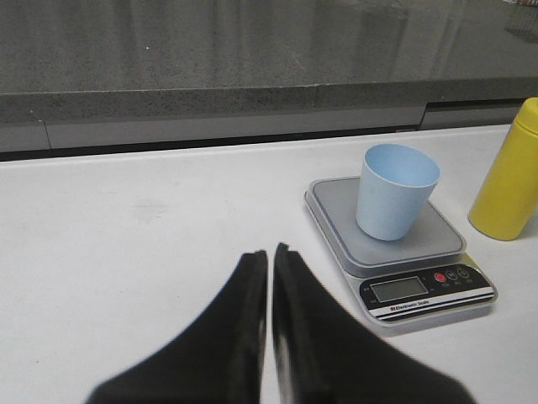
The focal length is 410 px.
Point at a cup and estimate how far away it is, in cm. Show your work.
Position in the image: (400, 176)
Edge pixels: (368, 234), (412, 147)
Size in pixels = sqrt((412 - 368)^2 + (234 - 147)^2) = 97 px
Physical size ≈ 10.3 cm
Depth = focal length * physical size / size in pixels = 410 * 10.3 / 97 = 43.5 cm
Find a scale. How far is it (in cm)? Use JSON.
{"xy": [417, 277], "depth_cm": 42.4}
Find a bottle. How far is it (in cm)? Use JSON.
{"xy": [505, 204], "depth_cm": 48.2}
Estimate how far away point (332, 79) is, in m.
0.632
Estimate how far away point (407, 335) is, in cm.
39.1
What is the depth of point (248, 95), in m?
0.587
